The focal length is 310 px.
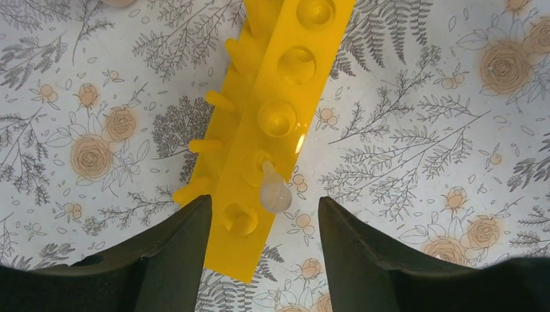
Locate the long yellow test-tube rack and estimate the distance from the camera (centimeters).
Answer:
(284, 94), 17.9 centimeters

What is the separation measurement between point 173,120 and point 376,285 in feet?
0.785

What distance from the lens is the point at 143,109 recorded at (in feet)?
0.895

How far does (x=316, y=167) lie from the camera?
27.1cm

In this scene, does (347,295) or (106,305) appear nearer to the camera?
(106,305)

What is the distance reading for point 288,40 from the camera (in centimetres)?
17.8

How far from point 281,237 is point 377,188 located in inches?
3.72

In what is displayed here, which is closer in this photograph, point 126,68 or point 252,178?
point 252,178

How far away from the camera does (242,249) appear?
7.19 inches

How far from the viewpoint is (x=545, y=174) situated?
26.6cm

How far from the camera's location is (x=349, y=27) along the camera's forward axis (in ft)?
0.870

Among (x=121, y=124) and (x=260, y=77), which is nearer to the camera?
(x=260, y=77)

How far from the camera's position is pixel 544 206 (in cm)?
26.7

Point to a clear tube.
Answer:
(274, 193)

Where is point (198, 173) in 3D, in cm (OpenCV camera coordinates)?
(-6.4, 1.5, 26.1)

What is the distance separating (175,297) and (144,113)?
21.6 centimetres

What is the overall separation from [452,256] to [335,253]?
216mm

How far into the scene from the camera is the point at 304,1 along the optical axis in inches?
7.02

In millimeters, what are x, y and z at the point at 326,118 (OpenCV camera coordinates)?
(44, -32, 269)
